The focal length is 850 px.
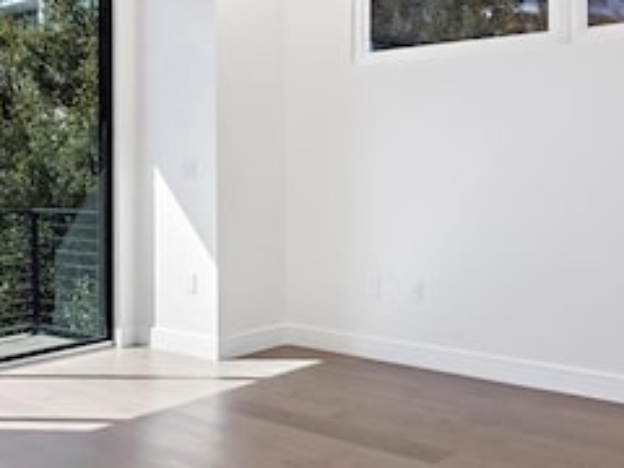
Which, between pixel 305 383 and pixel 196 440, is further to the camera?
pixel 305 383

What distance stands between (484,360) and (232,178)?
5.74ft

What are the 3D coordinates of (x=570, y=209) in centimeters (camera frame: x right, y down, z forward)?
(125, -13, 409)

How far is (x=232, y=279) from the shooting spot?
4.99 m

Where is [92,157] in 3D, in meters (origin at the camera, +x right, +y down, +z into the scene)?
(-1.34, -0.48, 5.16)

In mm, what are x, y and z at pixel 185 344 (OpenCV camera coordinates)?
(-747, 644, 5072)

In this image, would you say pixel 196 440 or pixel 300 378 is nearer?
pixel 196 440

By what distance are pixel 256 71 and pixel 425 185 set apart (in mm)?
1267

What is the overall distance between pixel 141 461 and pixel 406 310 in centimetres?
197

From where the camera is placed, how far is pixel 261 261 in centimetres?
517

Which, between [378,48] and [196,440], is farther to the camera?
[378,48]

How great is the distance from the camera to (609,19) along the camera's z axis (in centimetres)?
397

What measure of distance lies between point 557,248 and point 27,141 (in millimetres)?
2964

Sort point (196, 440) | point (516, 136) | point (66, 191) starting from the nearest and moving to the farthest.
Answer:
point (196, 440) → point (516, 136) → point (66, 191)

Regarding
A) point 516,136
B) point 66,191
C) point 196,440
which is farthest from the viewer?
point 66,191

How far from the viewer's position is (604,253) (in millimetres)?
3996

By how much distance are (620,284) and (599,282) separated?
4.0 inches

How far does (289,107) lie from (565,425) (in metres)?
2.55

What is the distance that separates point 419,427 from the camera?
365 centimetres

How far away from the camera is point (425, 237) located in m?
4.66

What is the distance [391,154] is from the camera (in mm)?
4780

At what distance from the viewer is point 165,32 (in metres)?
5.06

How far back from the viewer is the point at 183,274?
16.6 ft
